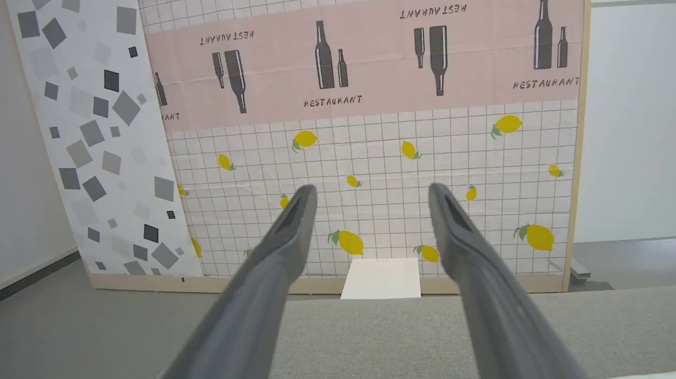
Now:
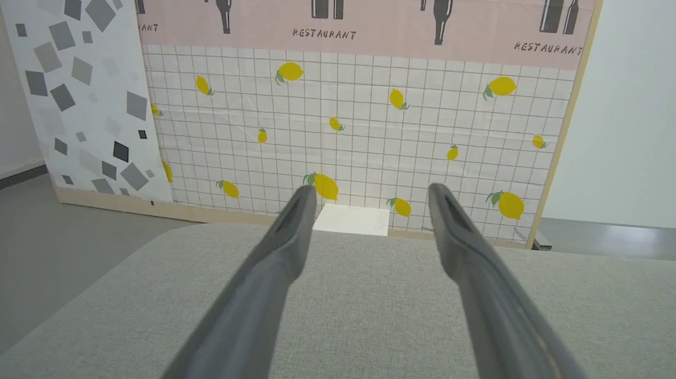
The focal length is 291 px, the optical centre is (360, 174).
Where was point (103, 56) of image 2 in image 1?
[130, 147]
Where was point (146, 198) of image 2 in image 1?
[176, 275]
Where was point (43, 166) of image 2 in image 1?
[74, 254]
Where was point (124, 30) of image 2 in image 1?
[148, 122]
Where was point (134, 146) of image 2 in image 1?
[164, 227]
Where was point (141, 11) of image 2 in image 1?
[164, 103]
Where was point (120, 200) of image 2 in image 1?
[152, 280]
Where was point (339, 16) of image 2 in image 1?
[345, 84]
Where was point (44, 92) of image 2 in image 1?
[77, 185]
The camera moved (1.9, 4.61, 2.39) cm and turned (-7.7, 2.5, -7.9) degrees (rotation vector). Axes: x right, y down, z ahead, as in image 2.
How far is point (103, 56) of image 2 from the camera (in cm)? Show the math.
Same point in image 1: (130, 147)
Lens distortion: too large to triangulate
Estimated depth ≈ 89.4 cm
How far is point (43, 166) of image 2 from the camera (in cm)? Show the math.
Same point in image 1: (74, 254)
Lens distortion: too large to triangulate
Estimated depth ≈ 139.4 cm
